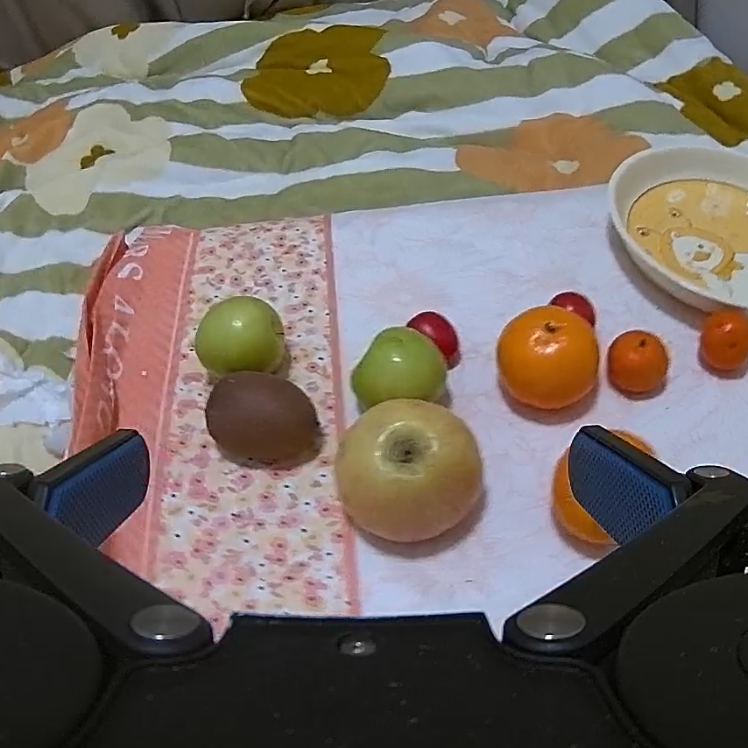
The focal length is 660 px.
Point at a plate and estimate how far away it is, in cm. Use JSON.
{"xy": [716, 225], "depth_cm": 46.6}
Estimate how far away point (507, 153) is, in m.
0.882
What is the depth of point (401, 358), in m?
0.355
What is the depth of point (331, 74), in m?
1.062
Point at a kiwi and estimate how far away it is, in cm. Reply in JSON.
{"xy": [259, 419], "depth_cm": 35.2}
